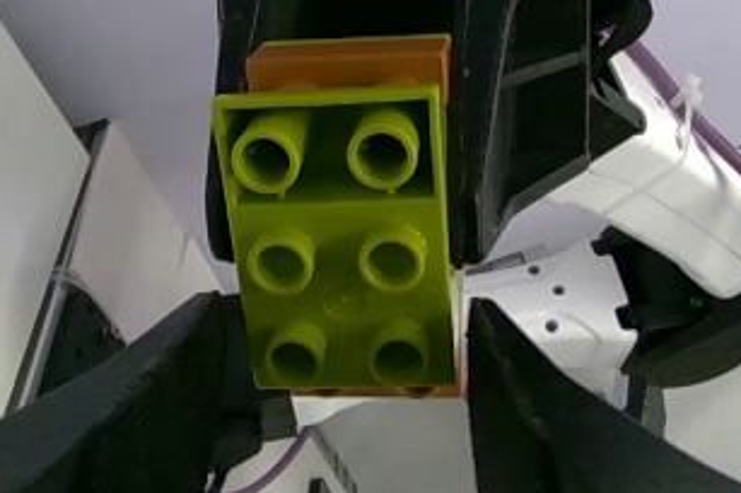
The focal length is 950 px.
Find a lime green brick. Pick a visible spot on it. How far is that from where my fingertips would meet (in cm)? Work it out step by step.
Where the fingertips would meet: pixel (340, 311), depth: about 14.9 cm
Lime green brick: pixel (329, 170), depth: about 13.4 cm
Ahead = object depth - fingertip depth = 13.4 - 14.9 = -1.5 cm
Right of the fingertips: about -0.1 cm
Down from the fingertips: about -2.2 cm
Total distance = sqrt(ahead^2 + right^2 + down^2) = sqrt((-1.5)^2 + (-0.1)^2 + (-2.2)^2) = 2.7 cm
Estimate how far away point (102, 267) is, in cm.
68.0
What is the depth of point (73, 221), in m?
0.68
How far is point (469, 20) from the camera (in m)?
0.16
